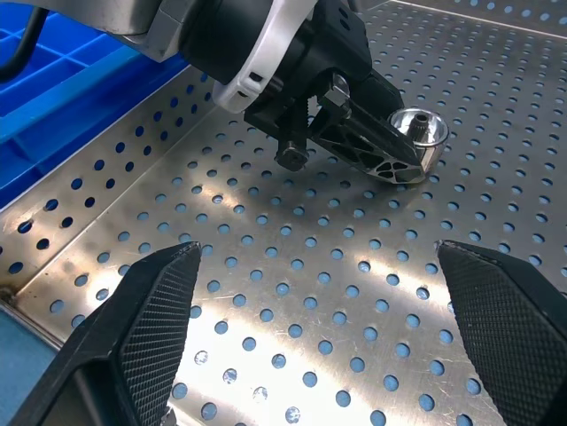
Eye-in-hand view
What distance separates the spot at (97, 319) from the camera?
About 0.063m.

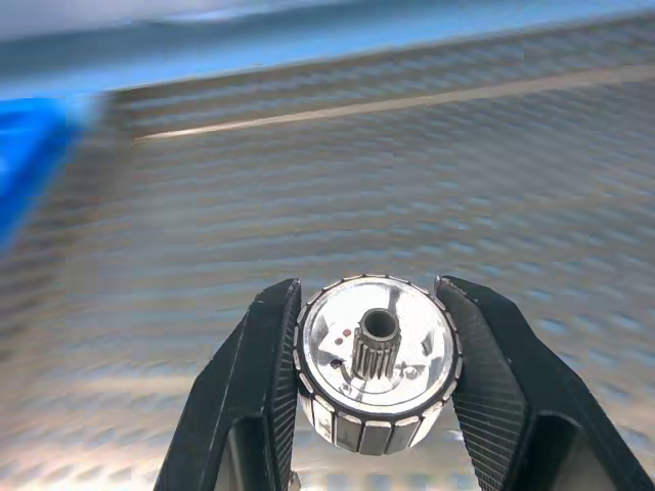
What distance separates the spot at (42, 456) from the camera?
About 0.189m.

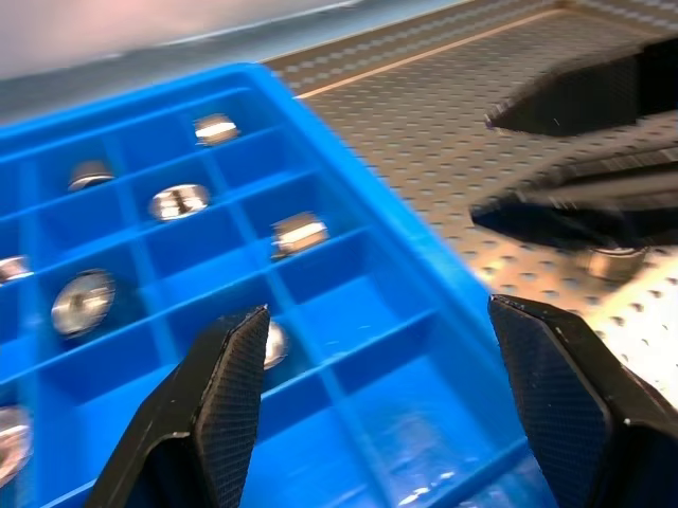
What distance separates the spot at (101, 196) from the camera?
About 0.228m.

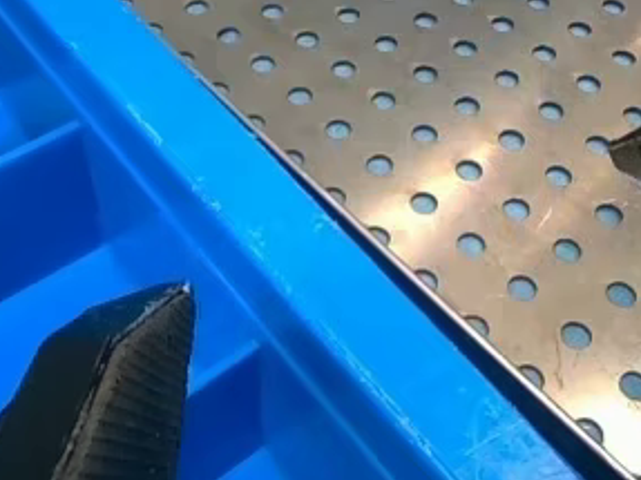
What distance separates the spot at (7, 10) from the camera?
About 0.172m.

